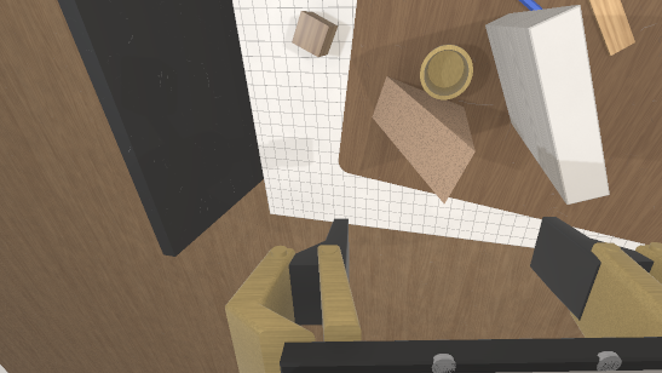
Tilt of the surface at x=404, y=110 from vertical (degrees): 34
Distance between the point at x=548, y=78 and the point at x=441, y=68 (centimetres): 19
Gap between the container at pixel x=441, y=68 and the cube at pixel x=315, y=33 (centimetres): 10
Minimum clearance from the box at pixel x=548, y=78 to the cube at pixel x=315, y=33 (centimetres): 16
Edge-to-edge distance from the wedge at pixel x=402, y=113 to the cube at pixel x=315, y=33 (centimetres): 7
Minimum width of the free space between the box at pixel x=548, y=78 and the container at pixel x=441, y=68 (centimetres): 2
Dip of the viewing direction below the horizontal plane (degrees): 57
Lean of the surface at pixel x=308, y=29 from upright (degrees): 90
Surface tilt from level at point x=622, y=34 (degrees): 0
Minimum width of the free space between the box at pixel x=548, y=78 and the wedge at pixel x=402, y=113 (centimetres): 4
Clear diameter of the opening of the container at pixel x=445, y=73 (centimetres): 4
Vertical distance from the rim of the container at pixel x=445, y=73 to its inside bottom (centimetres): 3
